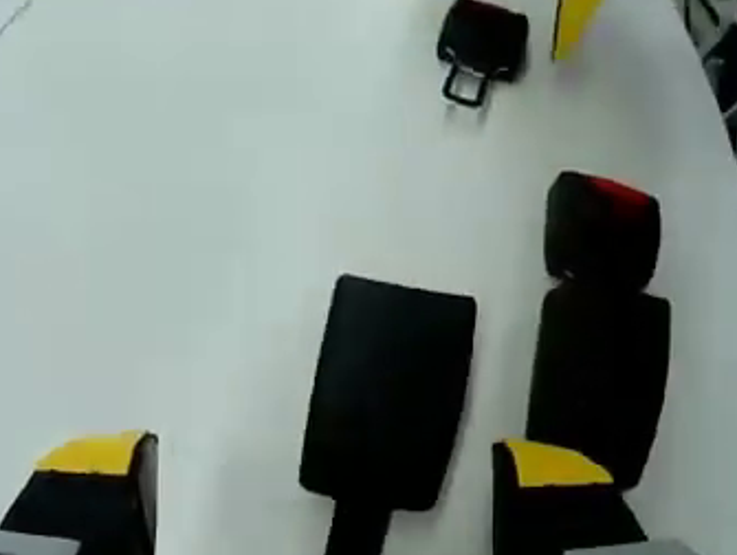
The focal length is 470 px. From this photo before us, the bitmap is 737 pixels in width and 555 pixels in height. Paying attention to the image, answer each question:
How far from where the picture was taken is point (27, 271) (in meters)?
0.177

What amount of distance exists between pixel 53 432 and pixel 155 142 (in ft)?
0.487

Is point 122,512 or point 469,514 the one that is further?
point 469,514

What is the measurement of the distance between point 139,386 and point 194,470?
40 millimetres

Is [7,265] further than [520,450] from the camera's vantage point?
Yes

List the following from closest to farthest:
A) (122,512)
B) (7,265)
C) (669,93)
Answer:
(122,512) → (7,265) → (669,93)

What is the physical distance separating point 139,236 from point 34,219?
0.065m

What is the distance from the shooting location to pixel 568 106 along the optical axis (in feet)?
0.790

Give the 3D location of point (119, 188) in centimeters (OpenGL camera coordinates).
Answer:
(-11.9, 4.1, -19.8)

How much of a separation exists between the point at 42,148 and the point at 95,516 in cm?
22.1

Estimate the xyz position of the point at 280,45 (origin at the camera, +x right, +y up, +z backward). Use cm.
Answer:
(-5.0, 13.5, -24.5)

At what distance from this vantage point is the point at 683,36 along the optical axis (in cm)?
29.6

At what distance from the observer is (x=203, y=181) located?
0.203 meters

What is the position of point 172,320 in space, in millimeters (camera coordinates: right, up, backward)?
(-78, -19, -176)

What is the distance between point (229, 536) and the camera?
145mm

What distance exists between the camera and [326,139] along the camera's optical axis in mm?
217

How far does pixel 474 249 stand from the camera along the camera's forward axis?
19.9 centimetres

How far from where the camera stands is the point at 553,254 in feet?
0.615

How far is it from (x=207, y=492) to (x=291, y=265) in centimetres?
9.7

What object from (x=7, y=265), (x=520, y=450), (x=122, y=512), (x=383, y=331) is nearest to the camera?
(x=122, y=512)

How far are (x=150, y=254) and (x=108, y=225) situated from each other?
0.028 meters

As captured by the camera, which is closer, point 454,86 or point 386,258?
point 386,258

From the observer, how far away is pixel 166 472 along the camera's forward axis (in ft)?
0.498
